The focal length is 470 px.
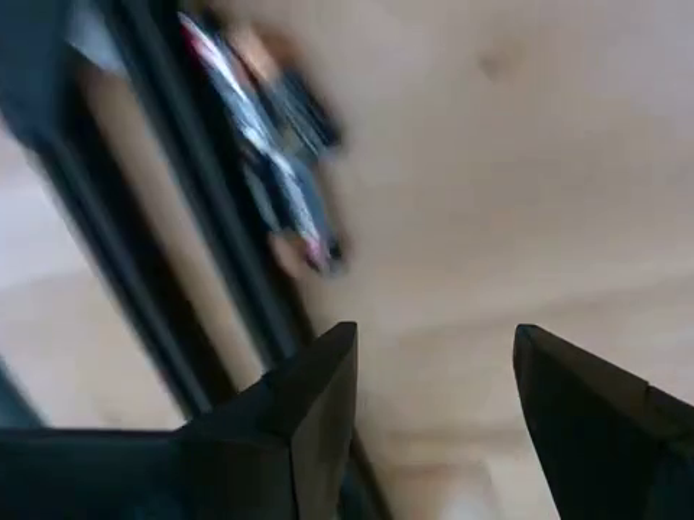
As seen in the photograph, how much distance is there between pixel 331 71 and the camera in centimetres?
16.9

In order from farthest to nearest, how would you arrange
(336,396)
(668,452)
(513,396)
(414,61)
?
1. (513,396)
2. (414,61)
3. (336,396)
4. (668,452)

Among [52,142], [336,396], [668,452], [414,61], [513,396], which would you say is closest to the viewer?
[668,452]

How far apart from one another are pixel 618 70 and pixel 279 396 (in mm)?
149

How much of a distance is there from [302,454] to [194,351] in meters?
0.166

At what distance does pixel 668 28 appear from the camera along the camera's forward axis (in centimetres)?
13.9

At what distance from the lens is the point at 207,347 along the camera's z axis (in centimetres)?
22.4

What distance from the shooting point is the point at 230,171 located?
0.177 meters

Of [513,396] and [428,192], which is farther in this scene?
[513,396]

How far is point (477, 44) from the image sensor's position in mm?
154

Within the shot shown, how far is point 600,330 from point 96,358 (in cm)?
24.8

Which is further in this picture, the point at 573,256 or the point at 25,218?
the point at 25,218

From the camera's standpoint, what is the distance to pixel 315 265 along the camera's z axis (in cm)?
19.5

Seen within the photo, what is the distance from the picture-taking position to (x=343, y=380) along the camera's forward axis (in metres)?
0.090

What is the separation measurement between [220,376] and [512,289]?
14.1 cm

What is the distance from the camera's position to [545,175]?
0.543 ft

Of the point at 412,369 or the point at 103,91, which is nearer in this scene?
the point at 103,91

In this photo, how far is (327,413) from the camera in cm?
8.0

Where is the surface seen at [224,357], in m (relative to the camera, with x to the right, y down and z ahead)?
(-0.057, 0.046, 0.225)

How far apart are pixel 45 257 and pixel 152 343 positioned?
71 mm

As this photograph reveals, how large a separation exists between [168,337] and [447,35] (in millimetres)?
168

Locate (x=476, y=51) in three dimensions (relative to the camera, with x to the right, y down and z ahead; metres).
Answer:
(0.044, -0.070, 0.155)

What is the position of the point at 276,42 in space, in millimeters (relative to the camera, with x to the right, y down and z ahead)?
(-25, -78, 169)
